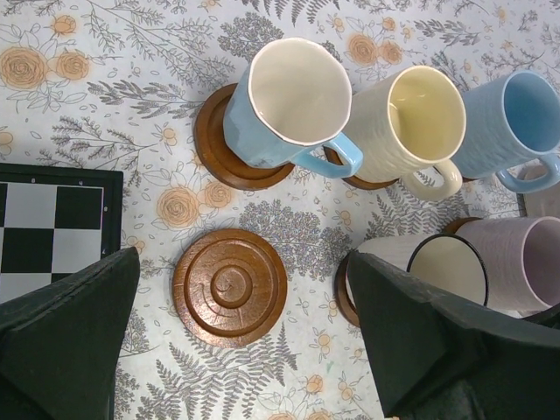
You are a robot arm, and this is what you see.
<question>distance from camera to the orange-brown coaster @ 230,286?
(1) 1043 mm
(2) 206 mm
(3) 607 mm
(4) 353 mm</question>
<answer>4</answer>
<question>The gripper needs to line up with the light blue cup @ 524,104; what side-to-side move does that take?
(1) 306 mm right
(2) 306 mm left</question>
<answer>1</answer>
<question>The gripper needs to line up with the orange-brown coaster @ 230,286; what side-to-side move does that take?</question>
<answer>16 mm left</answer>
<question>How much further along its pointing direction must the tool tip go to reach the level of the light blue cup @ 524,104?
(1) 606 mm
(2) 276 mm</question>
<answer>2</answer>
